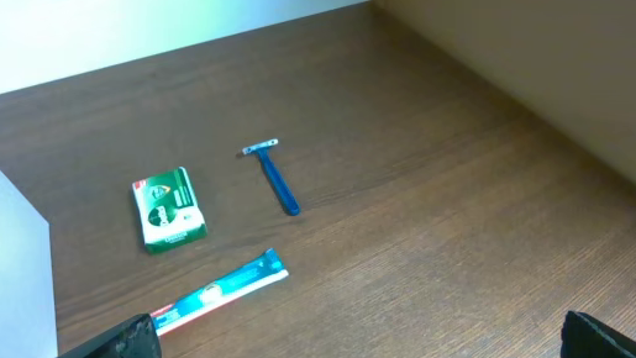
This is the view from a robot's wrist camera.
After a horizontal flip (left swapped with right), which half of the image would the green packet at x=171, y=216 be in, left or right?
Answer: right
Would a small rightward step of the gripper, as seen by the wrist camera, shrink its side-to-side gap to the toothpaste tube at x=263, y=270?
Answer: no
